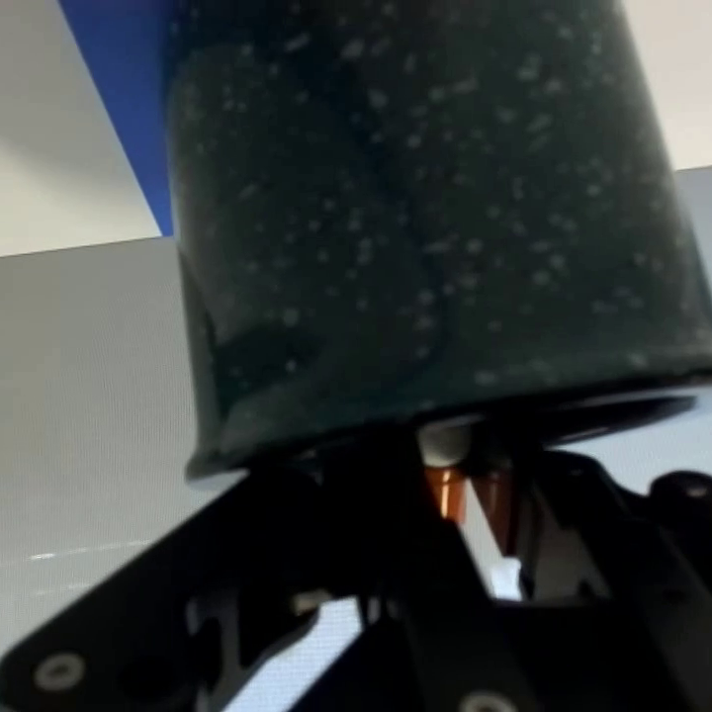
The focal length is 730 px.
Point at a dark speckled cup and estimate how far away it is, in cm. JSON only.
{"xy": [440, 263], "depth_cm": 9.6}
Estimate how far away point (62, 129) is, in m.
0.170
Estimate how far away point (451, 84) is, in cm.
10.4
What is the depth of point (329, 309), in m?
0.100
